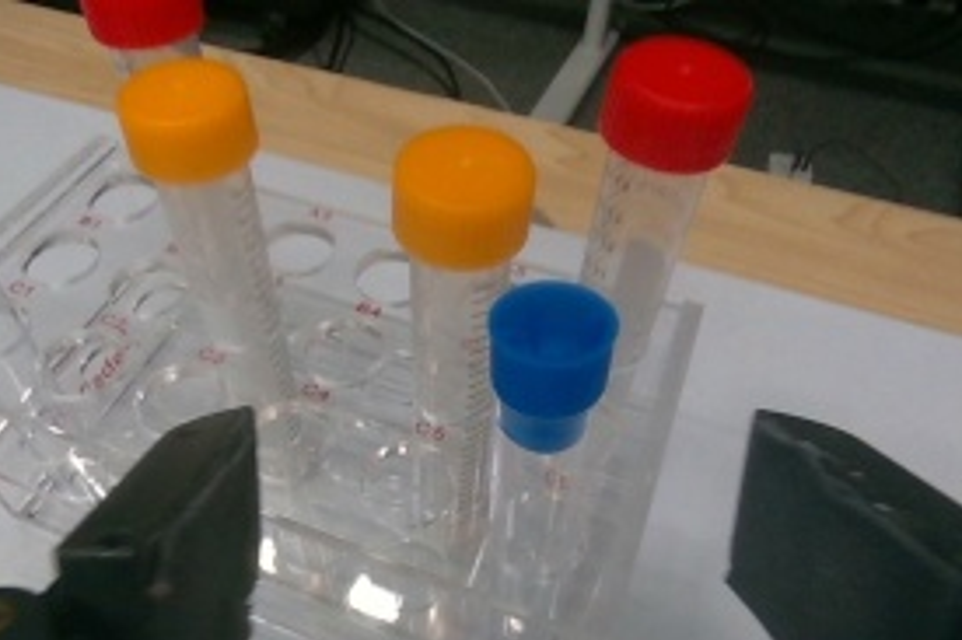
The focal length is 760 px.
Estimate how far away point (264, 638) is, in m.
0.191
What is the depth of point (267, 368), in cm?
15.4
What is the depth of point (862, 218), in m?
0.322
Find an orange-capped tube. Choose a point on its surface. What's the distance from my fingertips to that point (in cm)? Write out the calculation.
Where the fingertips would meet: pixel (482, 463), depth ≈ 11.2 cm
Orange-capped tube: pixel (463, 173), depth ≈ 10.7 cm
Forward = object depth - fingertip depth = 10.7 - 11.2 = -0.5 cm
Right of the fingertips ≈ -0.3 cm
Down from the fingertips ≈ -4.1 cm
Distance = √(forward² + right² + down²) = √((-0.5)² + (-0.3)² + (-4.1)²) = 4.1 cm
